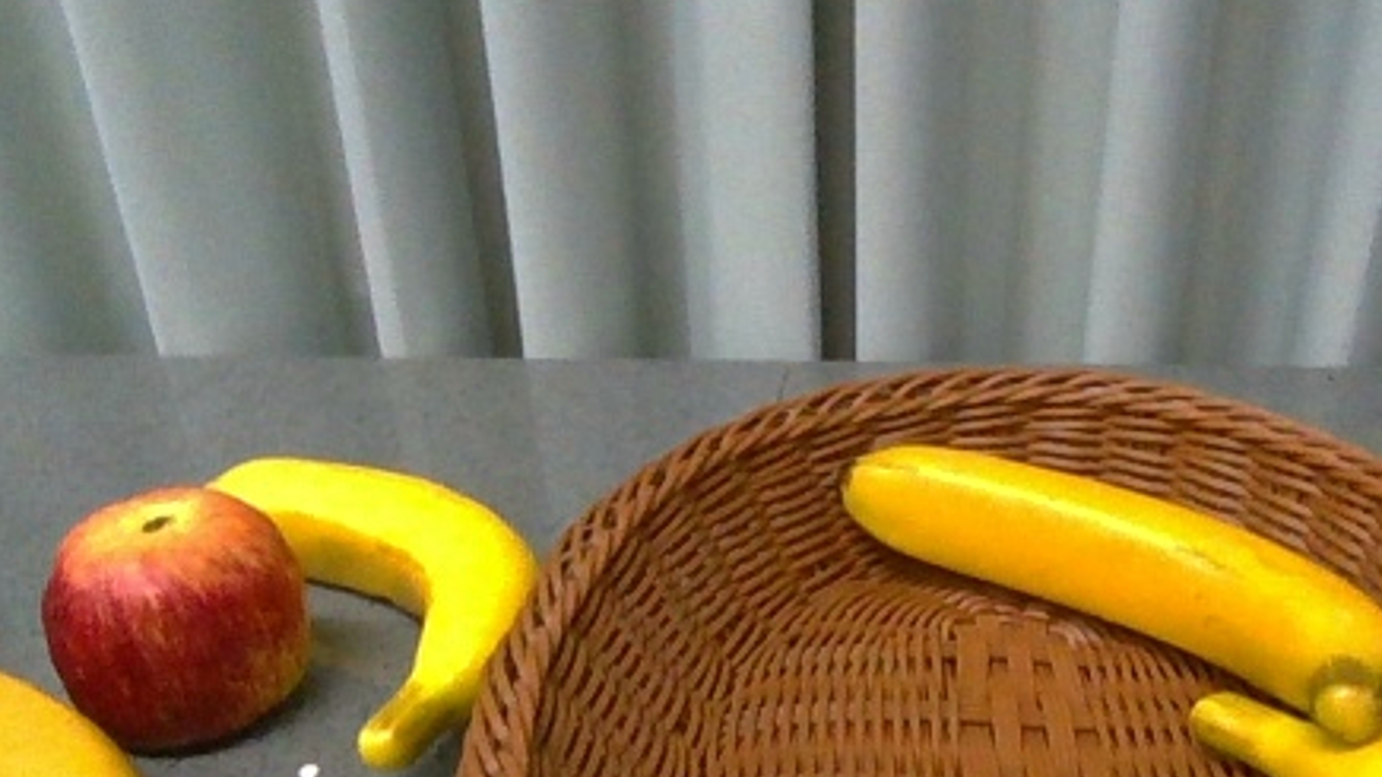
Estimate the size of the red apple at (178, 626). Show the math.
True size ≈ 7.4 cm
Edge pixels: (145, 492), (207, 741)
Size in pixels = √((207 − 145)² + (741 − 492)²) = 257 px
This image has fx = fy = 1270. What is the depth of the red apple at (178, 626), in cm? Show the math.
Distance = focal length × true size / size in pixels = 1270 × 7.4 / 257 = 36.6 cm
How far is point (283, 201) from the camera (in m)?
0.635
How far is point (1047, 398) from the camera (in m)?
0.427
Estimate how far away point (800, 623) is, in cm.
40.5
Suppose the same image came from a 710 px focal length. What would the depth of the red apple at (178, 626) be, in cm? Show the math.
Distance = focal length × true size / size in pixels = 710 × 7.4 / 257 = 20.4 cm
